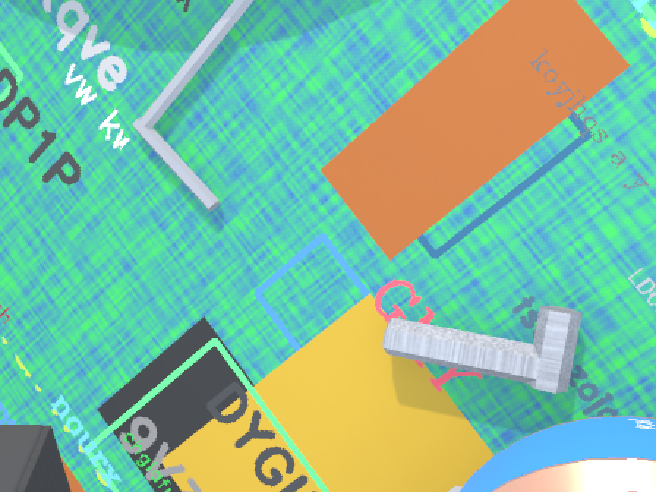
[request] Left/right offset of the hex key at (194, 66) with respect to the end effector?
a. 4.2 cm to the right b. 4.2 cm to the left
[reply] b.
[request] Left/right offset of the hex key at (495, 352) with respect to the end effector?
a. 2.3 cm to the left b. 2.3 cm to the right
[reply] b.
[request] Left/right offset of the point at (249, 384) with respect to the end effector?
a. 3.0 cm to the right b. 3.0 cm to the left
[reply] b.
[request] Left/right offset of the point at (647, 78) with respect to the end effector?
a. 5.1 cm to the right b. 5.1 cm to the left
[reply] a.
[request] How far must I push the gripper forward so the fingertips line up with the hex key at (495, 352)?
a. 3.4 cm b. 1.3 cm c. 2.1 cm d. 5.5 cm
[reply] d.
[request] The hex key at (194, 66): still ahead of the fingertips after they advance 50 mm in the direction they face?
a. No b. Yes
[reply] b.
